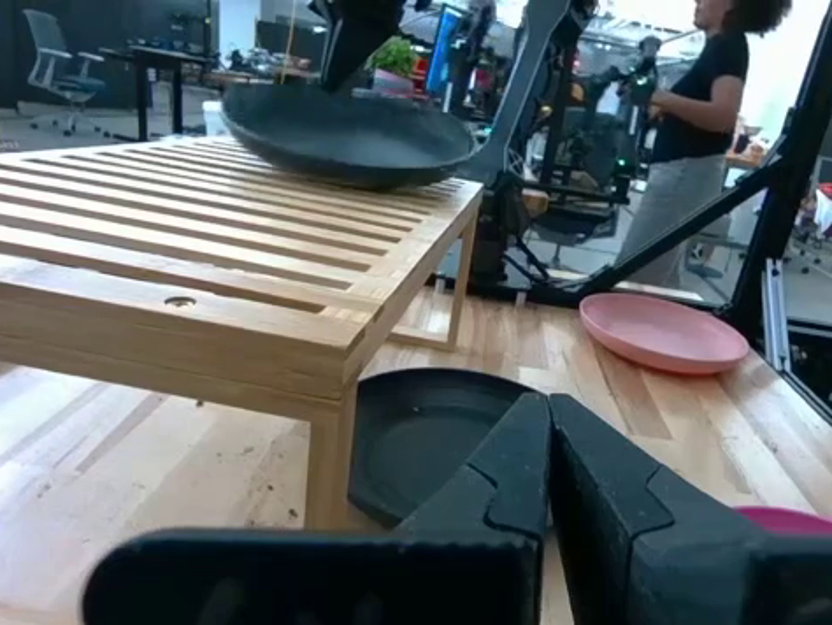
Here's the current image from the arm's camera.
Given the gripper's current pointing direction, how far ahead of the fingertips is the black plate near [358, 141]?
(a) 19.0 centimetres (b) 28.5 centimetres (c) 64.0 centimetres (d) 42.7 centimetres
-> d
Compute the x-y correction (tool frame, no approach) needed to point the gripper at the black plate near [358, 141].
(a) right: 13.7 centimetres / up: 3.3 centimetres (b) left: 13.7 centimetres / up: 3.3 centimetres (c) right: 13.7 centimetres / down: 3.3 centimetres (d) left: 13.7 centimetres / down: 3.3 centimetres
-> b
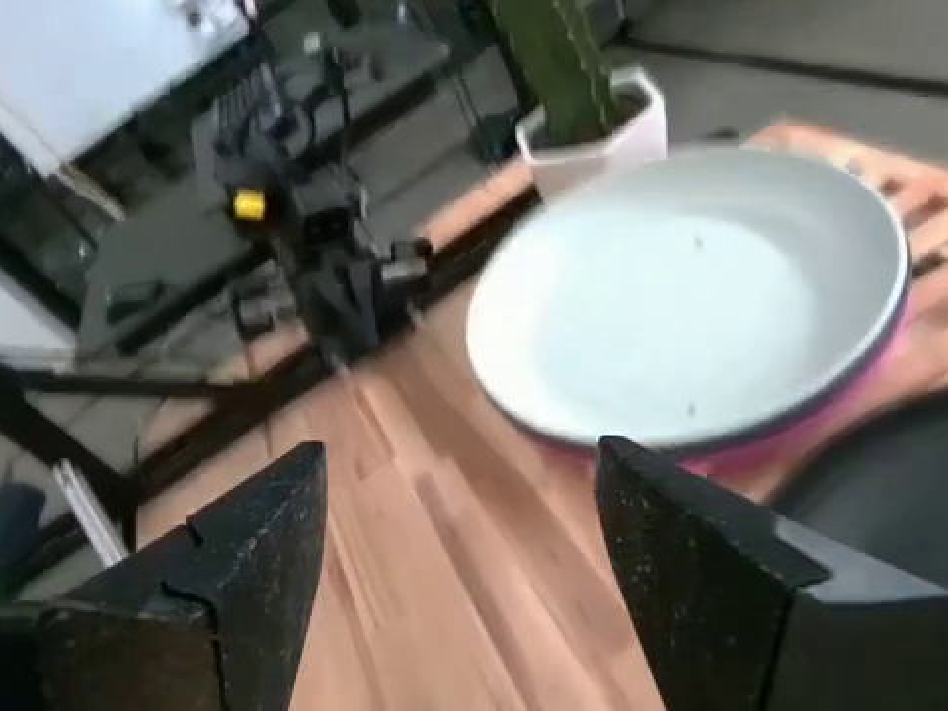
Given the gripper's current pointing direction, how far ahead of the fingertips is the black plate near [907, 490]?
(a) 9.0 centimetres (b) 17.0 centimetres
-> a
Compute the x-y correction (tool frame, no approach) needed to point the gripper at the black plate near [907, 490].
(a) right: 15.9 centimetres / up: 6.2 centimetres (b) left: 15.9 centimetres / up: 6.2 centimetres (c) left: 15.9 centimetres / down: 6.2 centimetres (d) right: 15.9 centimetres / down: 6.2 centimetres
-> d
